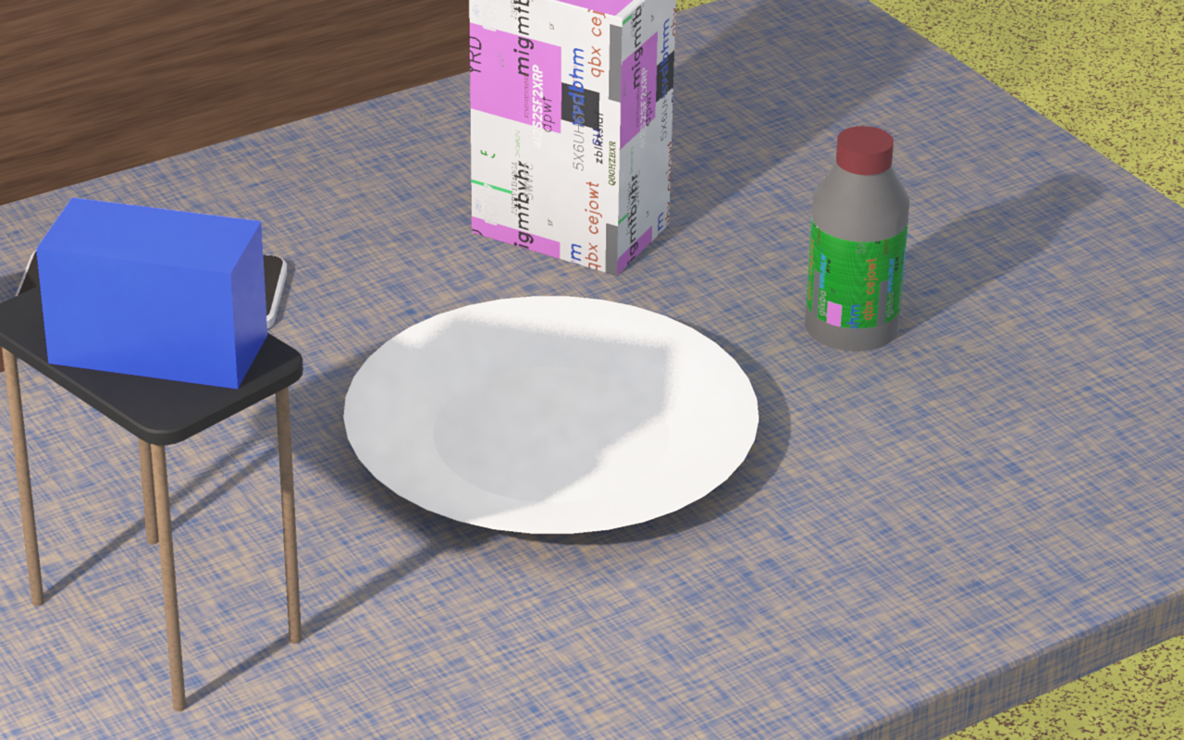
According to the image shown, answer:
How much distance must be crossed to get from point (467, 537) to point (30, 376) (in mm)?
277

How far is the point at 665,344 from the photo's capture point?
5.348 ft

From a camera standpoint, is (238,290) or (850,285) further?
(850,285)

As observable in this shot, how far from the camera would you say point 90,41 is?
2102 mm

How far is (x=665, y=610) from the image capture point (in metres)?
1.464

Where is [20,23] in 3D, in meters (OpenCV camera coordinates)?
(-0.391, -0.237, 2.065)

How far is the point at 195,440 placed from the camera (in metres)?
1.576

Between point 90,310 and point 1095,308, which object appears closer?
point 90,310

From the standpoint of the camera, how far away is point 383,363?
63.24 inches

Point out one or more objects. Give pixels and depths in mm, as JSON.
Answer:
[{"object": "bottle", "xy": [857, 245], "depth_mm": 1615}, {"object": "plate", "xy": [550, 414], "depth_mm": 1593}]

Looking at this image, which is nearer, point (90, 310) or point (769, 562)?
point (90, 310)

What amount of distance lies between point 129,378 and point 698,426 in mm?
356

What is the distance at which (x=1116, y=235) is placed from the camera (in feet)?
5.767

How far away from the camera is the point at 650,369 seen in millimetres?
1621

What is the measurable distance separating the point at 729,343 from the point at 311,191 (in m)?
0.289

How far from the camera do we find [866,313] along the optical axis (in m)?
1.640

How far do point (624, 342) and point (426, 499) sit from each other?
18.2 cm

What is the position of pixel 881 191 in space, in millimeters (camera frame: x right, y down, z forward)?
(154, -95, 1608)
